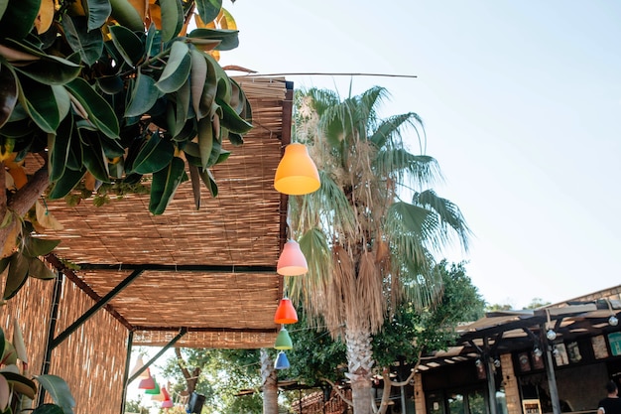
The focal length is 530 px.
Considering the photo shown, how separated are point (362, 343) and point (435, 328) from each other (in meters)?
2.36

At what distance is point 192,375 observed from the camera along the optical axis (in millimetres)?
14758

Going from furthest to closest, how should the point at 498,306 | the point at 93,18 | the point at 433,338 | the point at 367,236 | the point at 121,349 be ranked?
the point at 498,306, the point at 433,338, the point at 367,236, the point at 121,349, the point at 93,18

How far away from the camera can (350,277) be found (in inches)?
287

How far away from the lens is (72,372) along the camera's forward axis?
160 inches

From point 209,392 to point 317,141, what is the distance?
35.5 feet

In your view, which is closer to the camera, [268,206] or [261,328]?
[268,206]

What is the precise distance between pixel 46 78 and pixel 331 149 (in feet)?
22.1

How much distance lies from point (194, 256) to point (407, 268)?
4.55 m

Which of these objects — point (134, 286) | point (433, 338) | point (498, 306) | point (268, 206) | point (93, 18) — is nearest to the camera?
point (93, 18)

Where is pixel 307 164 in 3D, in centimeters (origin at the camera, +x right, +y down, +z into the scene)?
(-2, -18, 229)

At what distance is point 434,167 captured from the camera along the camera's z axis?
7.96 meters

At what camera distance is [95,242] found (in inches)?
126

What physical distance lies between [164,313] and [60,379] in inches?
160

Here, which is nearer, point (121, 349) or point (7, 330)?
point (7, 330)

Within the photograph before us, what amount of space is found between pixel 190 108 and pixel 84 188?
0.62 metres

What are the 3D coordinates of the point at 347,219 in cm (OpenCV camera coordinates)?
(46, 16, 654)

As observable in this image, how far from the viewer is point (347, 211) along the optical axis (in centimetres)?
664

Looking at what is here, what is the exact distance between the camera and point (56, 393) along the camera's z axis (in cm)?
108

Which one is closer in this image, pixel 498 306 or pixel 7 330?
pixel 7 330

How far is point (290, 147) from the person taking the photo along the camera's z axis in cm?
230

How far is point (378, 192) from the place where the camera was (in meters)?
7.35

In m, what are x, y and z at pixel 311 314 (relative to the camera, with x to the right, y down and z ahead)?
(0.03, 1.83, 9.02)
